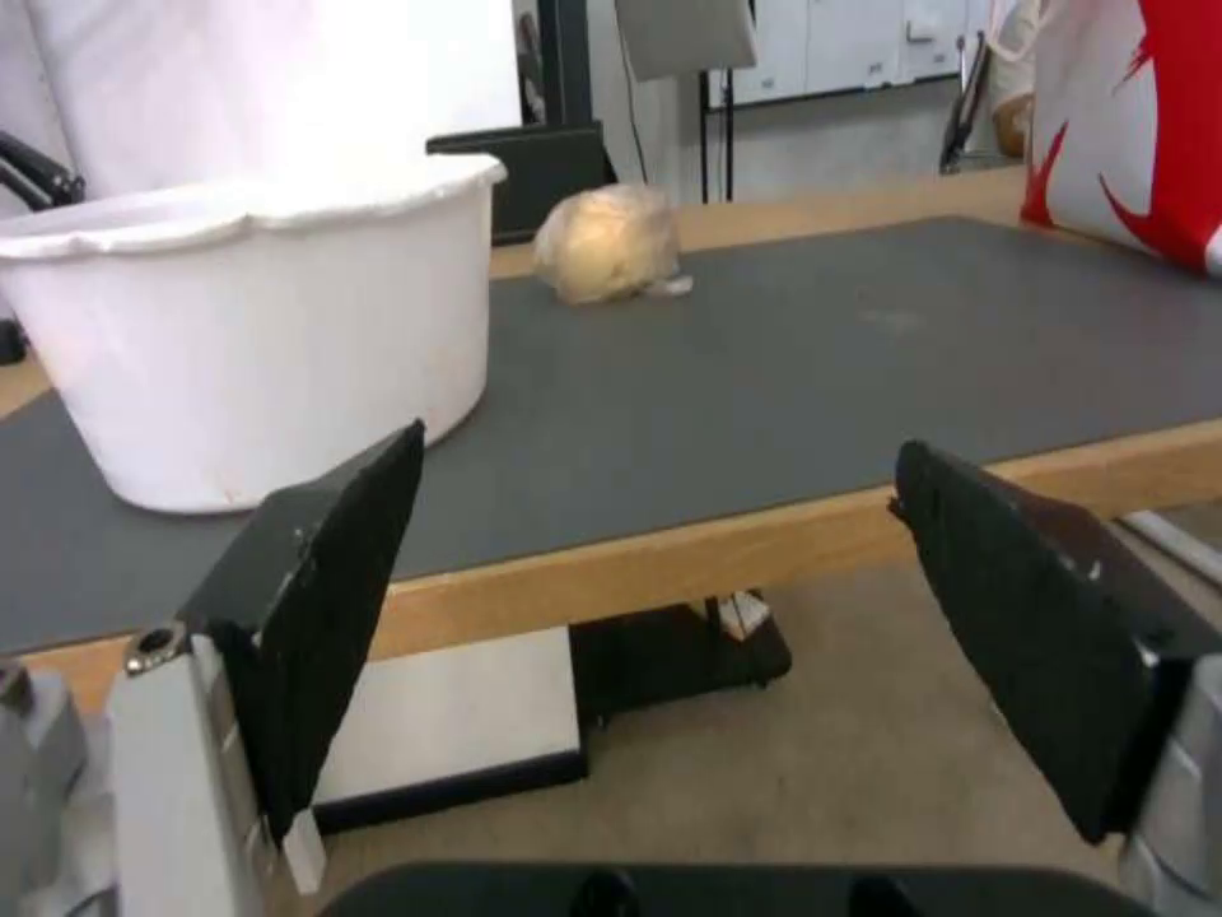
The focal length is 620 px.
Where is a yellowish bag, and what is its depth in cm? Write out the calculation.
Location: (609, 242)
Edge pixels: (533, 249), (680, 236)
Apparent size = sqrt((680 - 533)**2 + (249 - 236)**2) = 148 px
True size ~ 11.8 cm
Distance = focal length * true size / apparent size = 620 * 11.8 / 148 = 49.4 cm
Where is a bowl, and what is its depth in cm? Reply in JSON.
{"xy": [261, 336], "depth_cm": 24.3}
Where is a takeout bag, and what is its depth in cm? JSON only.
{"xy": [1125, 127], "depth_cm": 43.3}
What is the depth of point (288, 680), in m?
0.085
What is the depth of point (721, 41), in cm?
178.4
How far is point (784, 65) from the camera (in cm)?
282.6
